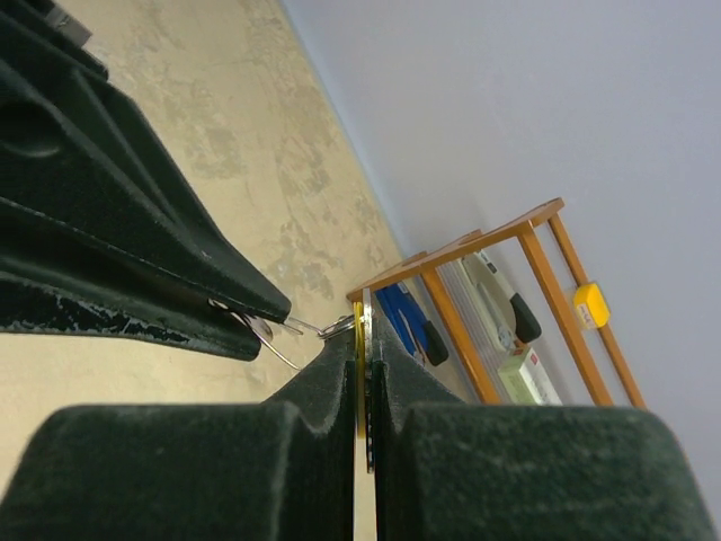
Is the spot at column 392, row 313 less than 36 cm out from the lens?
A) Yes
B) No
B) No
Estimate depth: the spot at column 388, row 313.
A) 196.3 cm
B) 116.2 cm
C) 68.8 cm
C) 68.8 cm
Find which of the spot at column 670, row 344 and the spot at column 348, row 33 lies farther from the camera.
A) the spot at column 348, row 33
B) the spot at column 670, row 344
A) the spot at column 348, row 33
